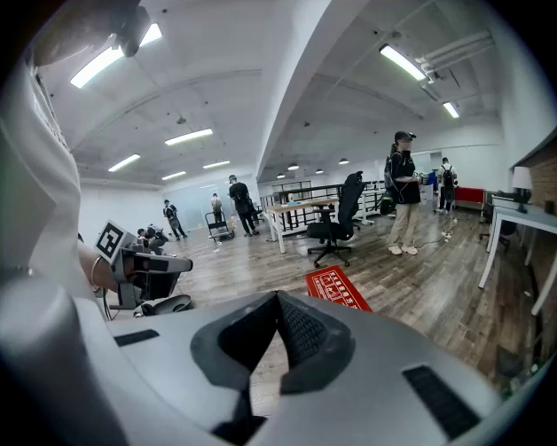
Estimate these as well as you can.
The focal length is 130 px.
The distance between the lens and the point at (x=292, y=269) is 170.4 centimetres.
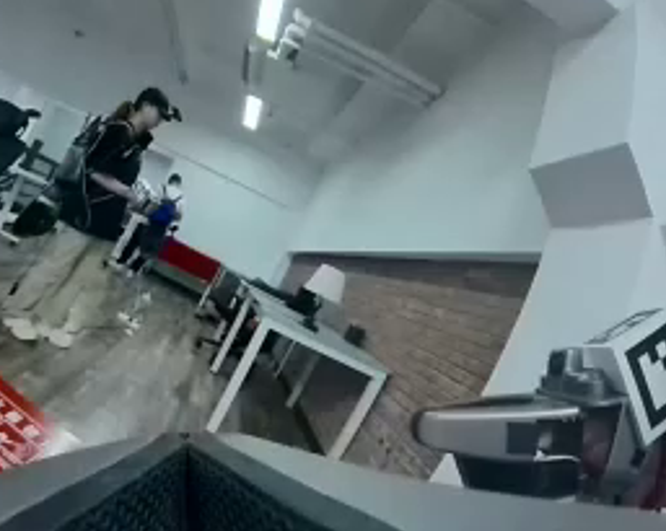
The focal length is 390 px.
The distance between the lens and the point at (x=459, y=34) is 289.3 centimetres.
